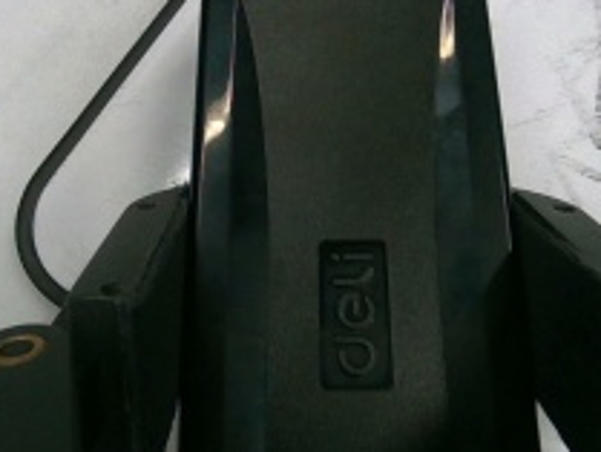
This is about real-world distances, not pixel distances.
Operator: I'd like to know the distance between point (490, 220) and point (185, 214).
Robot: 4.1 cm.
Operator: Where along the depth axis is the black eraser at (346, 67), counting from the camera?
Robot: 9.0 cm.
Operator: Verify: point (550, 56) has smaller depth from the camera than point (168, 297). Answer yes or no.
Robot: No.
